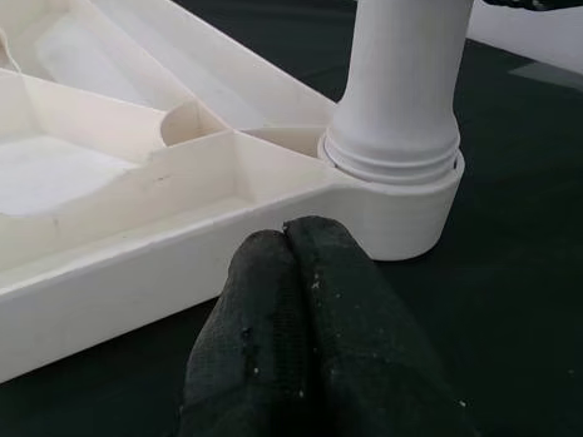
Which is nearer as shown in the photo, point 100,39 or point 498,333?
point 498,333

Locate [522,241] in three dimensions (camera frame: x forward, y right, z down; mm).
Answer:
(194, 82, 8)

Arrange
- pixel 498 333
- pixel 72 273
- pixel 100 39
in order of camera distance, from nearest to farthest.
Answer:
pixel 72 273 → pixel 498 333 → pixel 100 39

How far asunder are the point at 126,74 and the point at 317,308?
9.35 inches

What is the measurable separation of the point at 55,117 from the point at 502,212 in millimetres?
183

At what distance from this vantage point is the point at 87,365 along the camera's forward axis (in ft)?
0.460

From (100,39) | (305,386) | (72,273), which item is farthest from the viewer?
(100,39)

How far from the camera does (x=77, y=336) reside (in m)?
0.128

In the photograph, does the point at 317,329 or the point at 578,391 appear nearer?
the point at 317,329

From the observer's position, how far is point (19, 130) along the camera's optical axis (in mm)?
214

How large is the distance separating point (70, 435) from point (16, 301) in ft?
0.127

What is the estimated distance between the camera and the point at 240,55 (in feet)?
0.796

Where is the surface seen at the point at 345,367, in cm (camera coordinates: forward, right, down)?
(6.1, 0.6, 1.7)

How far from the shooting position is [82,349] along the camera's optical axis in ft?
0.433

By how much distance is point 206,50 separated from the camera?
27.4cm

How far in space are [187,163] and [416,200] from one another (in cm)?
7.0

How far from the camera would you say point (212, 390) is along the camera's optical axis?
0.060 metres

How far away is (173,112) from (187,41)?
12.6cm

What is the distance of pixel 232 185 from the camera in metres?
0.176

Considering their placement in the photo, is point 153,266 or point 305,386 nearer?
point 305,386

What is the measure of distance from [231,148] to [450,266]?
0.083m

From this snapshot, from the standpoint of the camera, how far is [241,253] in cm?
8.3

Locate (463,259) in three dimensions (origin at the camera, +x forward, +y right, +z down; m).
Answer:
(0.183, 0.058, 0.014)
